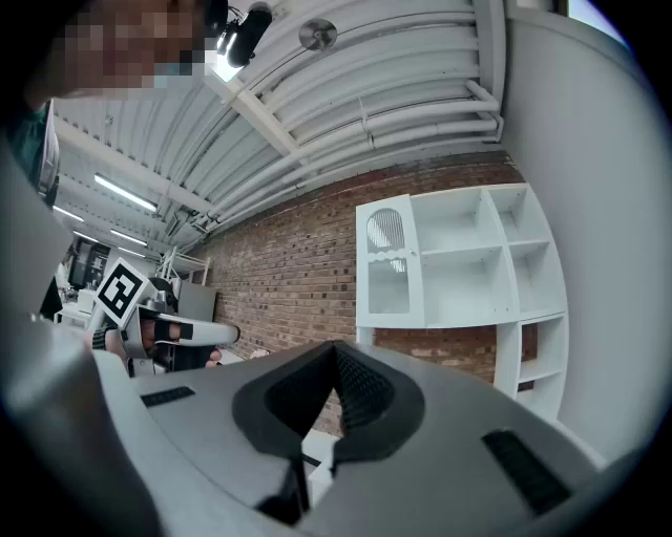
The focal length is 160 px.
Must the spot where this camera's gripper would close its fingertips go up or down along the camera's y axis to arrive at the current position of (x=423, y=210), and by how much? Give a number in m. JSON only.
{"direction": "up", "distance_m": 0.364}

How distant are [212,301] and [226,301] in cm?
25.6

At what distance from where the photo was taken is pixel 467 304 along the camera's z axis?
0.687 metres

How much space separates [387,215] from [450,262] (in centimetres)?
41.6

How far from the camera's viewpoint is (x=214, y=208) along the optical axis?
179.1 centimetres

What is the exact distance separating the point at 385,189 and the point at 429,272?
0.763 meters

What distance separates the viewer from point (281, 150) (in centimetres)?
123.8

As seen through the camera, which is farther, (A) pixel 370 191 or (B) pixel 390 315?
(A) pixel 370 191

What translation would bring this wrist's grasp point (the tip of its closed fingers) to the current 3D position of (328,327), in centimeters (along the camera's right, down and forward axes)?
(-5.9, 40.0, 98.1)

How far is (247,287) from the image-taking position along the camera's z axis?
1627 mm

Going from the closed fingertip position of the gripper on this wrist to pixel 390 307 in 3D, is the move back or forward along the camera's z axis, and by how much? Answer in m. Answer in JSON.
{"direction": "forward", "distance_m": 0.551}

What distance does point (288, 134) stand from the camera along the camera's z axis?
4.062 ft

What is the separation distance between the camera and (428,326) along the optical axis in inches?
21.92

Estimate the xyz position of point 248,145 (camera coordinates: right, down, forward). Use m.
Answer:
(-0.969, -1.302, 1.352)

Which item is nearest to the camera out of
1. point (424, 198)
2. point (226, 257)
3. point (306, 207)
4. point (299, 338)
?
point (424, 198)

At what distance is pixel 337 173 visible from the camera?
135.4 centimetres

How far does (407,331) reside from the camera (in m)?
0.850

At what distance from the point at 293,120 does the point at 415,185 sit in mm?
1239

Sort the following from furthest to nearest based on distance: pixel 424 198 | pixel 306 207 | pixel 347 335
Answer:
1. pixel 306 207
2. pixel 347 335
3. pixel 424 198

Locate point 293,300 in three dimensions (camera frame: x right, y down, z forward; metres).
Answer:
(-0.368, 0.303, 1.287)

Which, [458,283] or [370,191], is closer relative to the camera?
[458,283]

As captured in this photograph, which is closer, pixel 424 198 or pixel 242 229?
pixel 424 198

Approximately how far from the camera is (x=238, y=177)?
1783 mm

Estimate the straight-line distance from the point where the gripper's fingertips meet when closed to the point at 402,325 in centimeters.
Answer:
60.0

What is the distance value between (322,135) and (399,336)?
1769 mm

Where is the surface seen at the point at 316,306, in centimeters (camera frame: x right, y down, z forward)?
(-15.7, 32.1, 117.3)

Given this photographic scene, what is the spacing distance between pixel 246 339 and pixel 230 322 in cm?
38.9
